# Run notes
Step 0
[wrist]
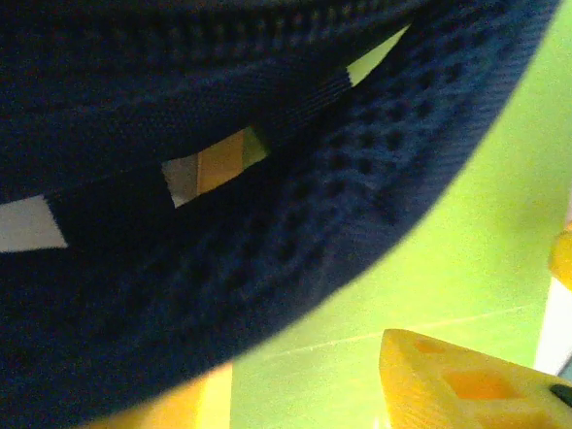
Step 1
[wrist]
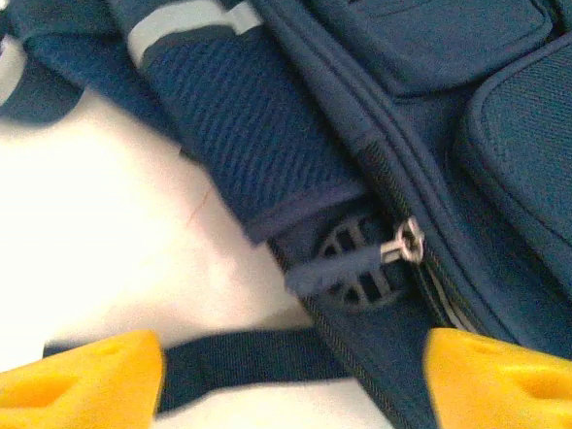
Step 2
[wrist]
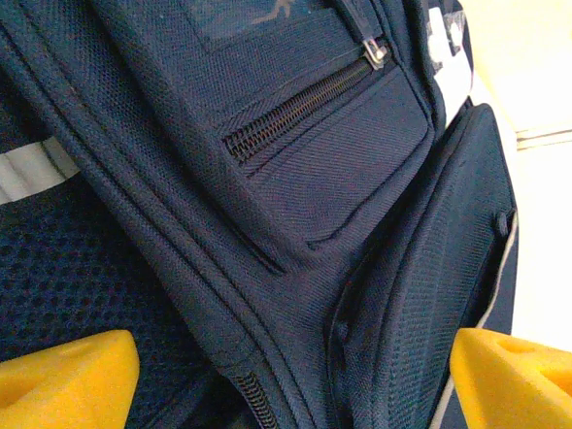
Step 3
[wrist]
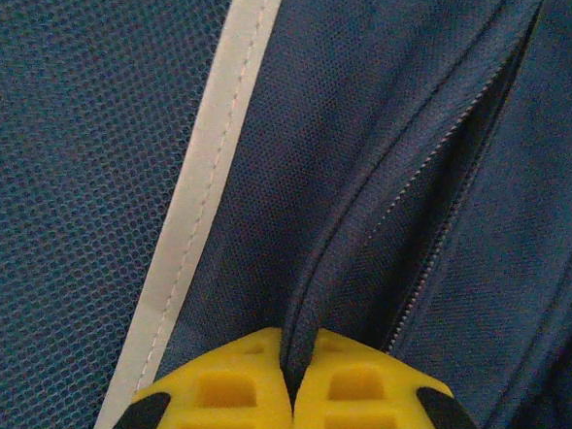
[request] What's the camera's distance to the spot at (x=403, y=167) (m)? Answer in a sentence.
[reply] The spot at (x=403, y=167) lies at roughly 0.075 metres from the camera.
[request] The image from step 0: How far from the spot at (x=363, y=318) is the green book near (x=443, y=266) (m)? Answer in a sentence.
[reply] The direct distance between the green book near (x=443, y=266) and the spot at (x=363, y=318) works out to 0.035 metres.
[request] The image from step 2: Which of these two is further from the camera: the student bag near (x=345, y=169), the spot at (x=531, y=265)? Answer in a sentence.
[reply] Of the student bag near (x=345, y=169) and the spot at (x=531, y=265), the more remote from the camera is the spot at (x=531, y=265).
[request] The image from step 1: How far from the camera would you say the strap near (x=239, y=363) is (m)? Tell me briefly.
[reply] The strap near (x=239, y=363) sits 0.161 metres from the camera.
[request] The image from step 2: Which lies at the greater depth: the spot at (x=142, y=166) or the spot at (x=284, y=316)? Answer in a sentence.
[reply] Of the spot at (x=142, y=166) and the spot at (x=284, y=316), the more distant from the viewpoint is the spot at (x=284, y=316).
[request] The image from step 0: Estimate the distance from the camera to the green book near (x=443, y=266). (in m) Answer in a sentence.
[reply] The scene depth at the green book near (x=443, y=266) is 0.132 metres.
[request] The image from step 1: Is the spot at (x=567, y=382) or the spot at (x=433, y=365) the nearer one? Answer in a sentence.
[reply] In the comparison between the spot at (x=567, y=382) and the spot at (x=433, y=365), the closer to the camera is the spot at (x=567, y=382).
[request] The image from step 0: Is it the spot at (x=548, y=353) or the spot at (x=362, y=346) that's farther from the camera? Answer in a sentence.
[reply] Measured from the camera, the farther of the spot at (x=548, y=353) and the spot at (x=362, y=346) is the spot at (x=548, y=353).
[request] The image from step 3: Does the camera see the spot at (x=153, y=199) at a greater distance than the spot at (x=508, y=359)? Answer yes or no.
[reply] no
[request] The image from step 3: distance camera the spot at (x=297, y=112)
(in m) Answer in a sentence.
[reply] Relative to the camera, the spot at (x=297, y=112) sits at a depth of 0.098 metres.
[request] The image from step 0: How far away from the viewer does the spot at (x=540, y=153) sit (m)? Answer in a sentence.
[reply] Along the camera's viewing axis, the spot at (x=540, y=153) is 0.143 metres out.
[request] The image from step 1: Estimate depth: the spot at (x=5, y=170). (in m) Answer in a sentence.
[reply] The distance between the lens and the spot at (x=5, y=170) is 0.151 metres.
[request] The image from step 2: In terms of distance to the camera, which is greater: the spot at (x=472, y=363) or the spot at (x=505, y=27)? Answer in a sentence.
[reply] In terms of distance to the camera, between the spot at (x=472, y=363) and the spot at (x=505, y=27) the larger belongs to the spot at (x=505, y=27).
